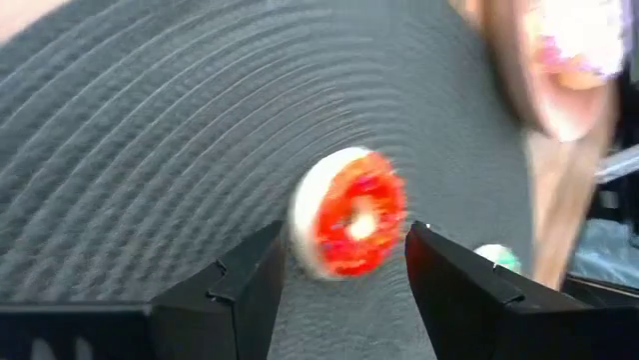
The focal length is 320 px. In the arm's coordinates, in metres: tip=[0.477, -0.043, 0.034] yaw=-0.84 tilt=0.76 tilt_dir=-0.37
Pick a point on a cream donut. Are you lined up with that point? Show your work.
Cream donut: at (346, 201)
Where the gripper would land if lowered straight down: (341, 238)
Error right in the picture ≈ 0.001 m
Error up in the picture ≈ 0.012 m
Picture right, in the arm's axes = (cos(yaw), sin(yaw)) = (cos(-0.84), sin(-0.84)) = (0.667, -0.745)
Picture up, in the arm's axes = (-sin(yaw), cos(yaw)) = (0.745, 0.667)
Move = error right * picture right + error up * picture up = 0.001 * (0.667, -0.745) + 0.012 * (0.745, 0.667) = (0.010, 0.007) m
Goal = tip + move = (0.477, -0.043) + (0.010, 0.007) = (0.487, -0.036) m
Length of the move = sqrt(0.010^2 + 0.007^2) = 0.012 m
Lined up (within 0.02 m)? 0.012 < 0.02, so yes
